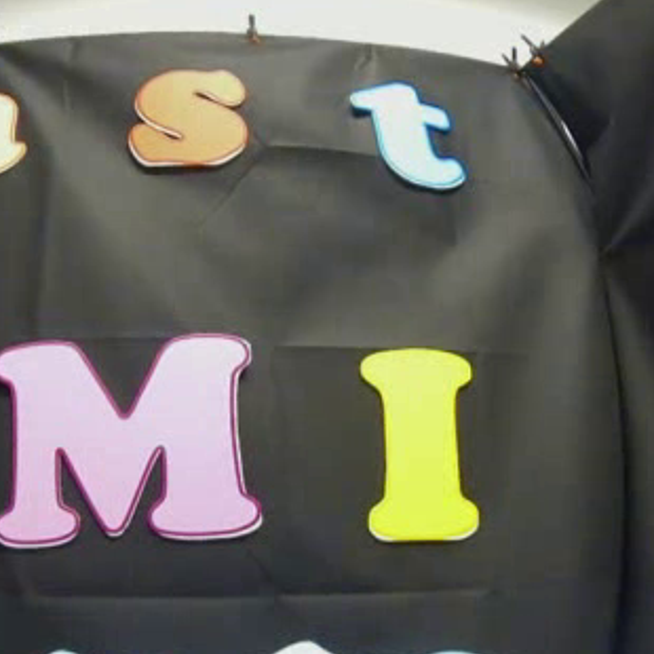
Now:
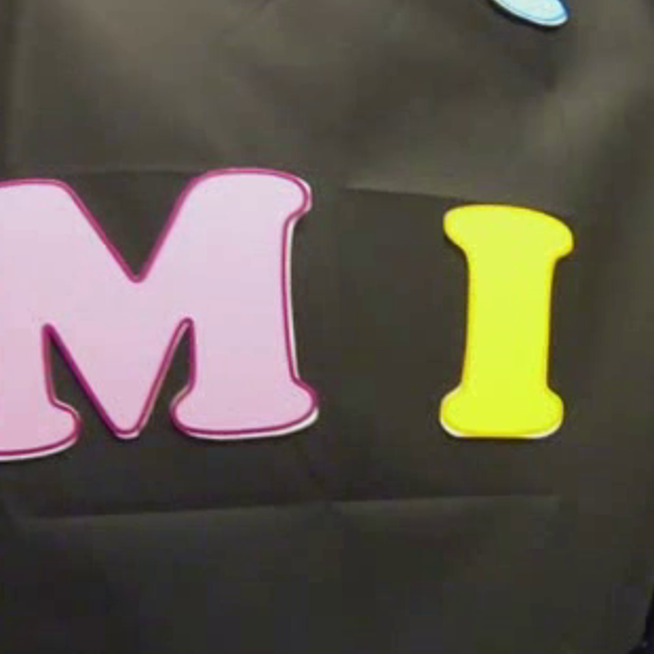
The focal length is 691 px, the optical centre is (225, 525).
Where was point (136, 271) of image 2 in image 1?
[124, 411]
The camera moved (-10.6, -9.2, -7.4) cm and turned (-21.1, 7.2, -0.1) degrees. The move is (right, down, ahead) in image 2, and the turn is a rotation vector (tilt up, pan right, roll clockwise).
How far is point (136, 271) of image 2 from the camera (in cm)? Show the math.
Same point in image 1: (124, 411)
Lens distortion: too large to triangulate
Depth ≈ 63.5 cm
